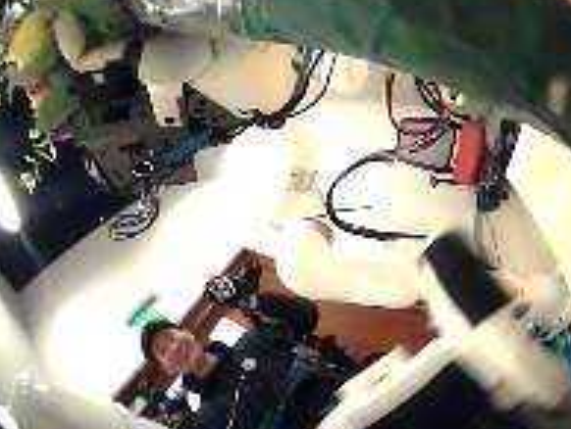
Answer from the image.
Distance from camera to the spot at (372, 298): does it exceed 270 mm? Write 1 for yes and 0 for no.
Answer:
1
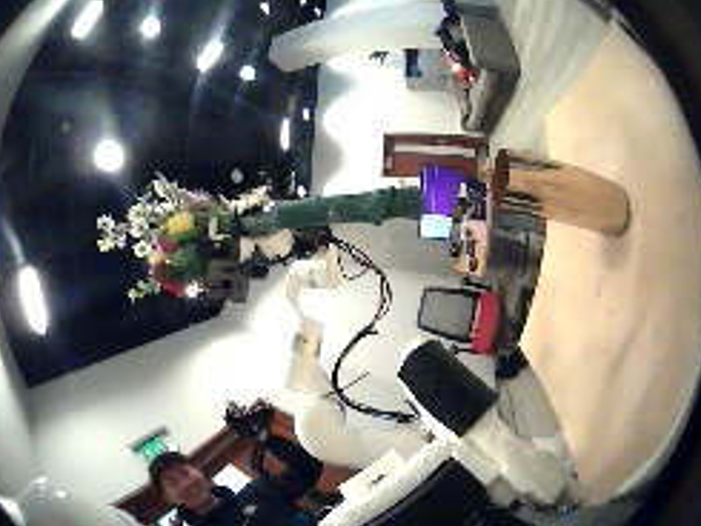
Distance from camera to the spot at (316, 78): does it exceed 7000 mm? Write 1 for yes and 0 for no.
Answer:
0
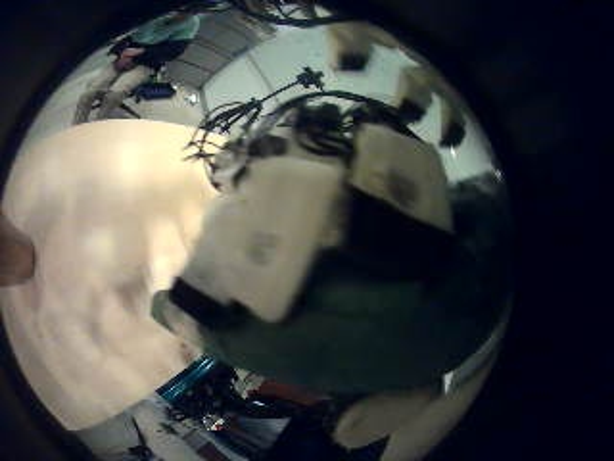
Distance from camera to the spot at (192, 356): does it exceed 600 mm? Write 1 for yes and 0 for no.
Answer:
0
